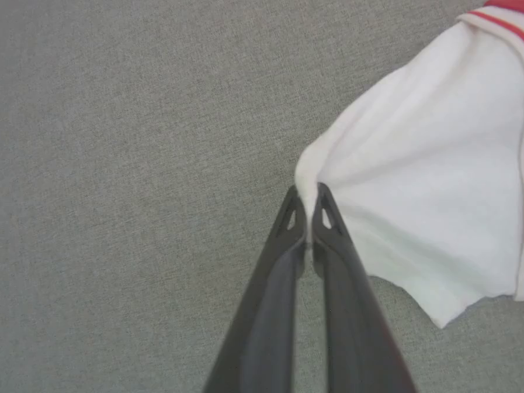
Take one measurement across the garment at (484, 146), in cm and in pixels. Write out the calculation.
True size ≈ 15.0 cm
Edges: (484, 7), (485, 296)
Apparent size = sqrt((485 - 484)^2 + (296 - 7)^2) = 289 px
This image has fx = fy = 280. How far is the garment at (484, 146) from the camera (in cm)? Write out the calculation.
Distance = focal length * true size / apparent size = 280 * 15.0 / 289 = 14.5 cm
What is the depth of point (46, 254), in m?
0.21
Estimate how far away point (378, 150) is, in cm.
12.6
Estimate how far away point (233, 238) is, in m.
0.18
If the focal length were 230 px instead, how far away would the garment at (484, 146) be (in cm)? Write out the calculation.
Distance = focal length * true size / apparent size = 230 * 15.0 / 289 = 11.9 cm
